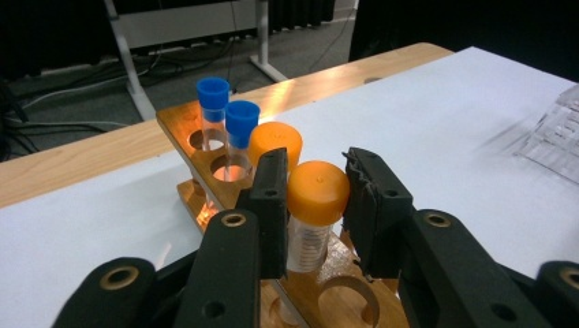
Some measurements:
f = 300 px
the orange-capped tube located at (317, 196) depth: 8.4 centimeters
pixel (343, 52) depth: 210.8 centimeters
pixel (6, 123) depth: 130.1 centimeters
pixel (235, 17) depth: 159.3 centimeters
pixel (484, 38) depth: 99.5 centimeters
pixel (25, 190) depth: 27.5 centimeters
